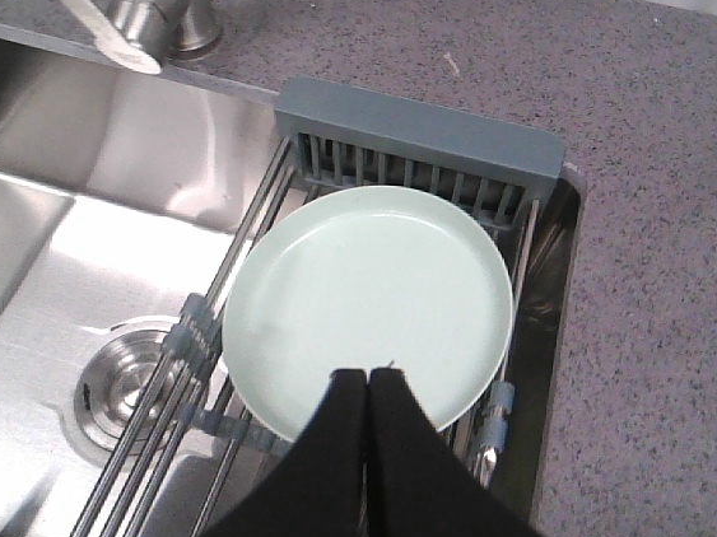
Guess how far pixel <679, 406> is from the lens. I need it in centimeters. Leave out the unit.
32
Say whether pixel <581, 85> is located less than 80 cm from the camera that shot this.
yes
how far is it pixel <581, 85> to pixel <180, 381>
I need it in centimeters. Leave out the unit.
33
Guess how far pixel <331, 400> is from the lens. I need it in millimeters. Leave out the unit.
100
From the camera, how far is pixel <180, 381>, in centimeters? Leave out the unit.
36
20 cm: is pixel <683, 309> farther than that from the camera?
yes
